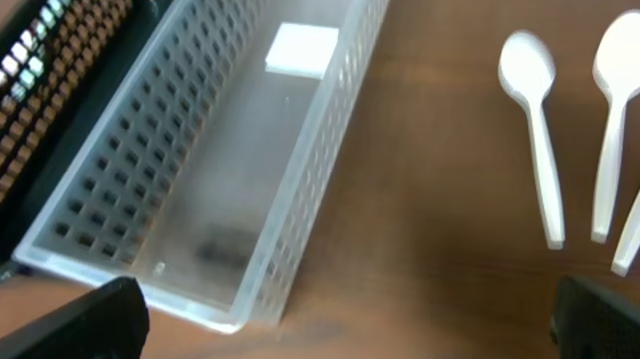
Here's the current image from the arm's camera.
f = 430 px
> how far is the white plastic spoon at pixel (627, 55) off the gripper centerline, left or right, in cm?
right by 20.6 cm
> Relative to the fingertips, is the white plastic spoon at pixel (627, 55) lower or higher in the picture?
higher
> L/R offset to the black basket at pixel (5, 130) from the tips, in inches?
left by 9.7 in
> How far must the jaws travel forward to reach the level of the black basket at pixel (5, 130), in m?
0.217 m
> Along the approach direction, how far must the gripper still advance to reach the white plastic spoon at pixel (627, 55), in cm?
24.2 cm
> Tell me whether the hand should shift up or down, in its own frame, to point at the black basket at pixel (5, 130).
down
